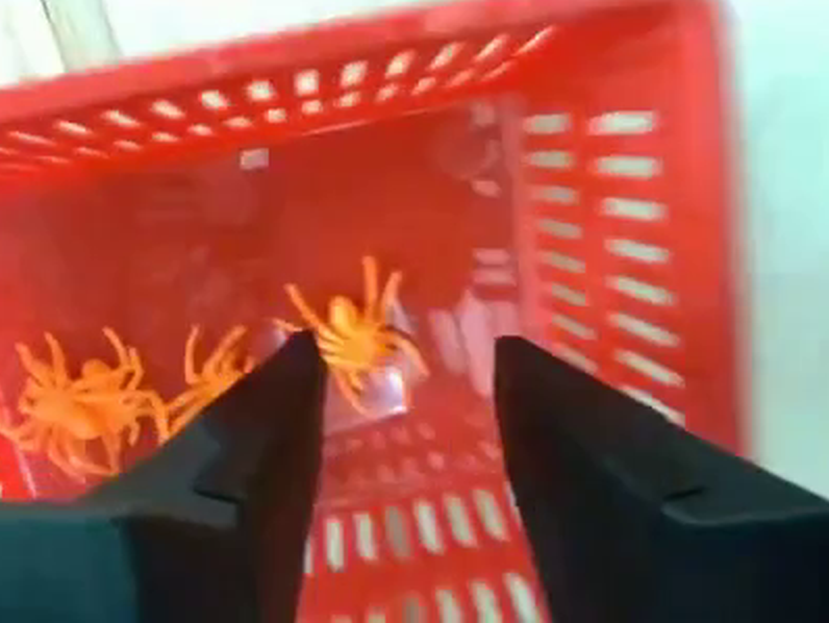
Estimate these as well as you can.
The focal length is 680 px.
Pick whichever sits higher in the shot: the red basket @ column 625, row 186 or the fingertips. In the shot, the red basket @ column 625, row 186 appears higher than the fingertips.
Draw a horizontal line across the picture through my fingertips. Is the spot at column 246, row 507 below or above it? The spot at column 246, row 507 appears below the fingertips in the picture.
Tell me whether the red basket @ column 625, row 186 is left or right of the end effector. The lateral correction needed for the red basket @ column 625, row 186 is to the right.
